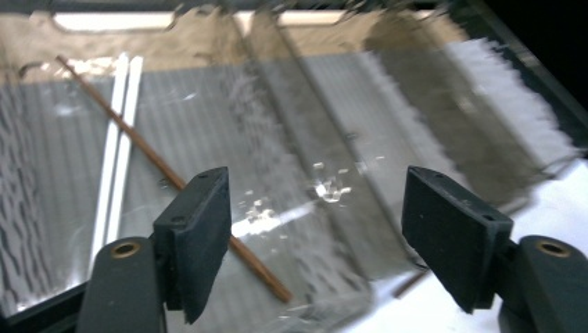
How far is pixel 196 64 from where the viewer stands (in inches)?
11.26

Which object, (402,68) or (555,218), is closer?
(402,68)

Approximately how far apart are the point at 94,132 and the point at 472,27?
48.2 cm

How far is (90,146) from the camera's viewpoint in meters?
0.219

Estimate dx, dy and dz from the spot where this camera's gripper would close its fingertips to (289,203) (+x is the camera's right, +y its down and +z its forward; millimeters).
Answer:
(-13, 19, 107)

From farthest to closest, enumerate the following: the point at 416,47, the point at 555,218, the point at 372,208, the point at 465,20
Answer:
the point at 465,20 > the point at 555,218 > the point at 416,47 > the point at 372,208

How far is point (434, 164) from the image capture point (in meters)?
0.322

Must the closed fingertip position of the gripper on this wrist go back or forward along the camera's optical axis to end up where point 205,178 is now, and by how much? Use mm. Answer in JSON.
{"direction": "back", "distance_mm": 22}

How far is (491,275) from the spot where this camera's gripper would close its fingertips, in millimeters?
60

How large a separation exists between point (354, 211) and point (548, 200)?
0.331 meters

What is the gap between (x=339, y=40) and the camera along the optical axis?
1.206 ft

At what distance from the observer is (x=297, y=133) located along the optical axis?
25.9 centimetres

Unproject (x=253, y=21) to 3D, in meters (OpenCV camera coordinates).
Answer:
(-0.038, -0.135, 0.277)

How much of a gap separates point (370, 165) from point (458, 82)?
135mm

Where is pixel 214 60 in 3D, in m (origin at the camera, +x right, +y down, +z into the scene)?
(-0.076, -0.101, 0.285)

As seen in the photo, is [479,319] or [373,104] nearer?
[479,319]

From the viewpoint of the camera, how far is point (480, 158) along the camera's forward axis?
0.914ft

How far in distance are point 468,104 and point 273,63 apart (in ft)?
0.693

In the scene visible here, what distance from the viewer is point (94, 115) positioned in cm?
23.0

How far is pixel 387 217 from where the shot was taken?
19.0cm

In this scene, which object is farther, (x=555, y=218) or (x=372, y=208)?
(x=555, y=218)

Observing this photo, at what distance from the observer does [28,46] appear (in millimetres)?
223

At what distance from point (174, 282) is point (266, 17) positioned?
0.787ft

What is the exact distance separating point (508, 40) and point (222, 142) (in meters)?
0.399

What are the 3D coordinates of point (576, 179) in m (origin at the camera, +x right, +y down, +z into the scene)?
(0.406, 0.018, 0.430)

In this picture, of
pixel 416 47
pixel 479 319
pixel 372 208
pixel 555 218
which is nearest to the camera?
pixel 372 208

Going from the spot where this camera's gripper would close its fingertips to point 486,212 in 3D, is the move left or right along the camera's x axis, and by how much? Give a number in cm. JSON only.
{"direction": "right", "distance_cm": 3.7}
